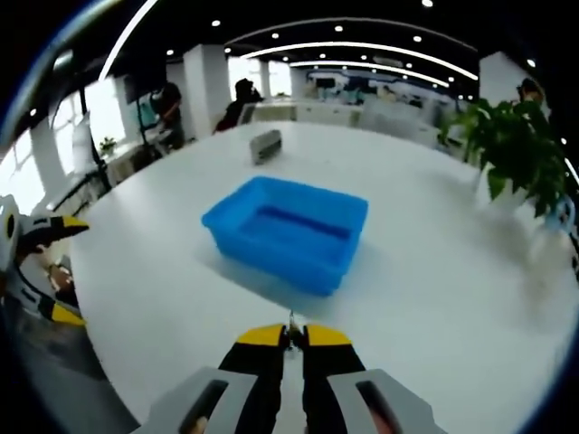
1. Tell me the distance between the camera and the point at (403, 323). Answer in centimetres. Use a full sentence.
Relative to the camera, the point at (403, 323) sits at a depth of 15.6 centimeters.
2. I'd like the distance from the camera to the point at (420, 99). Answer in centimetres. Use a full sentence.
The distance from the camera to the point at (420, 99) comes out to 311.5 centimeters.
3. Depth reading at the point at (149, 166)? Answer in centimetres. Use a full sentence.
The point at (149, 166) appears at a camera distance of 59.4 centimeters.
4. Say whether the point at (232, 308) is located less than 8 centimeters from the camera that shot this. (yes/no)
no
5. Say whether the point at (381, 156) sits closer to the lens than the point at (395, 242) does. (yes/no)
no
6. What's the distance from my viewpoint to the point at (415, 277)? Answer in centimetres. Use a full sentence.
From the lens, the point at (415, 277) is about 19.8 centimeters away.
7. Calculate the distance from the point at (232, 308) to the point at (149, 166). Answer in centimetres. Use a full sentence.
The distance from the point at (232, 308) to the point at (149, 166) is 74.6 centimeters.
